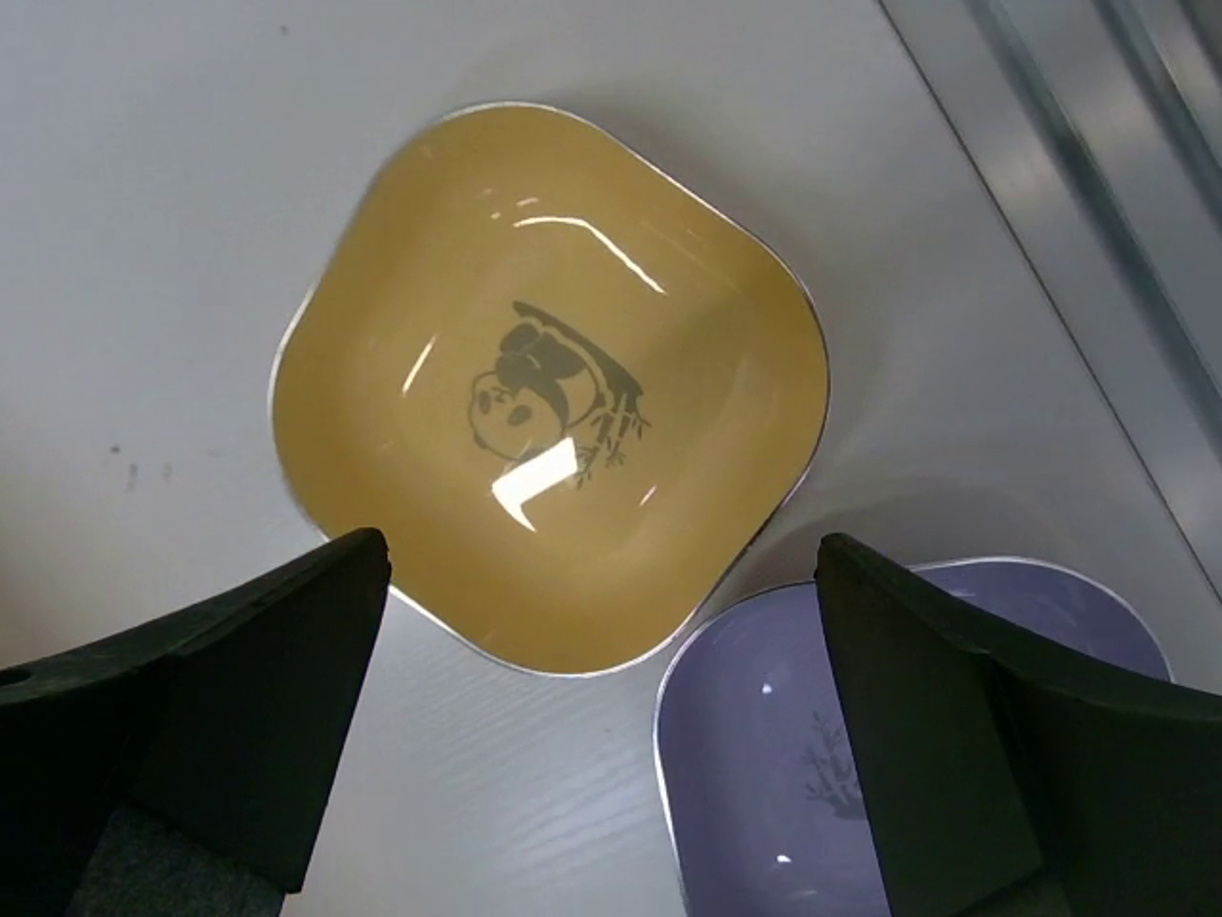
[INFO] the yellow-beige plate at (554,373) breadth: 15 centimeters
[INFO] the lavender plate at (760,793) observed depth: 25 centimeters
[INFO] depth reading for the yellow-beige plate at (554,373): 24 centimeters
